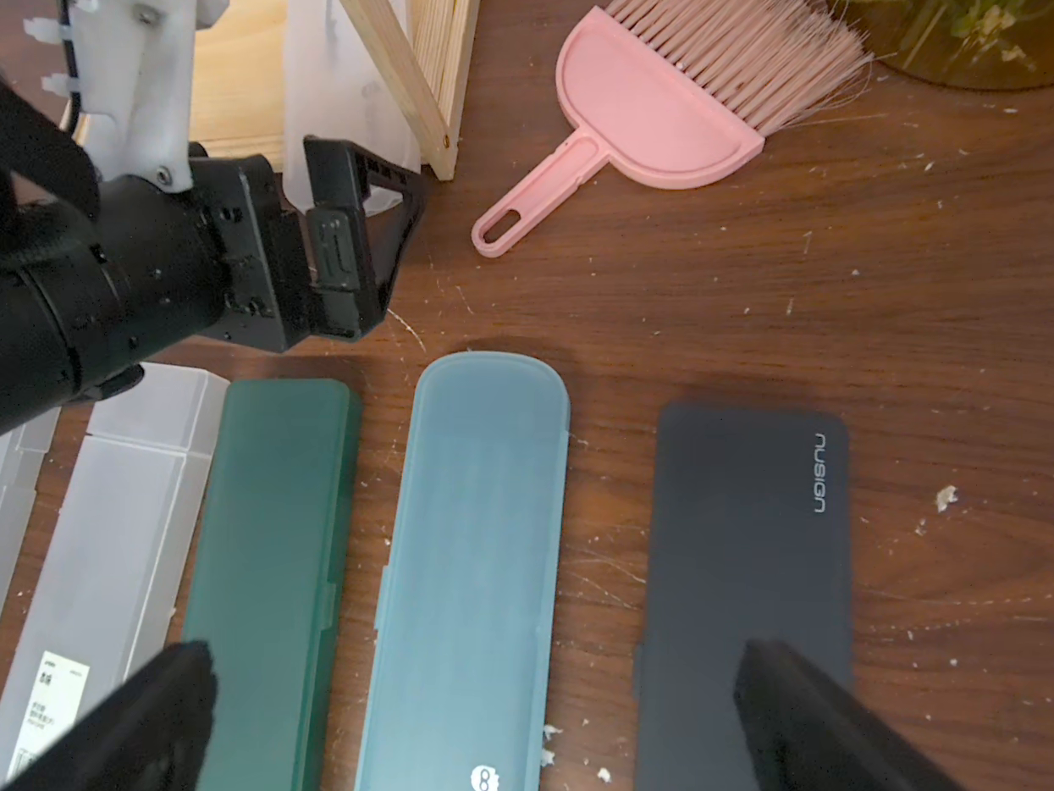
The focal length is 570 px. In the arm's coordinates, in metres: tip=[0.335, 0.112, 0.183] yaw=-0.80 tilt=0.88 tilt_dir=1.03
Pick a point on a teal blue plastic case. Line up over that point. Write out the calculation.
Teal blue plastic case: at (446, 786)
Going straight down, the gripper lands at: (567, 626)
Error right in the picture ≈ -0.049 m
Error up in the picture ≈ -0.055 m
Picture right, in the arm's axes = (cos(yaw), sin(yaw)) = (cos(-0.80), sin(-0.80)) = (0.697, -0.717)
Picture up, in the arm's axes = (-sin(yaw), cos(yaw)) = (0.717, 0.697)
Move = error right × picture right + error up × picture up = -0.049 × (0.697, -0.717) + (-0.055) × (0.717, 0.697) = (-0.074, -0.003) m
New position = tip + move = (0.335, 0.112) + (-0.074, -0.003) = (0.261, 0.109) m
Length of the move = √((-0.074)² + (-0.003)²) = 0.074 m
Lined up already (within 0.02 m)? 0.074 ≥ 0.02, so no
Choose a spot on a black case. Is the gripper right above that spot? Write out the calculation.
Black case: at (751, 486)
Going straight down, the gripper lands at: (567, 626)
Error right in the picture ≈ 0.076 m
Error up in the picture ≈ 0.048 m
Picture right, in the arm's axes = (cos(yaw), sin(yaw)) = (cos(-0.80), sin(-0.80)) = (0.697, -0.717)
Picture up, in the arm's axes = (-sin(yaw), cos(yaw)) = (0.717, 0.697)
Move = error right × picture right + error up × picture up = 0.076 × (0.697, -0.717) + 0.048 × (0.717, 0.697) = (0.087, -0.021) m
New position = tip + move = (0.335, 0.112) + (0.087, -0.021) = (0.422, 0.091) m
Length of the move = √(0.087² + (-0.021)²) = 0.089 m
Lined up (within 0.02 m)? 0.089 ≥ 0.02, so no
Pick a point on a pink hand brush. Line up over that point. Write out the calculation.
Pink hand brush: at (706, 59)
Going straight down, the gripper lands at: (567, 626)
Error right in the picture ≈ 0.092 m
Error up in the picture ≈ 0.256 m
Picture right, in the arm's axes = (cos(yaw), sin(yaw)) = (cos(-0.80), sin(-0.80)) = (0.697, -0.717)
Picture up, in the arm's axes = (-sin(yaw), cos(yaw)) = (0.717, 0.697)
Move = error right × picture right + error up × picture up = 0.092 × (0.697, -0.717) + 0.256 × (0.717, 0.697) = (0.248, 0.112) m
New position = tip + move = (0.335, 0.112) + (0.248, 0.112) = (0.583, 0.224) m
Length of the move = √(0.248² + 0.112²) = 0.272 m
Lined up already (within 0.02 m)? 0.272 ≥ 0.02, so no
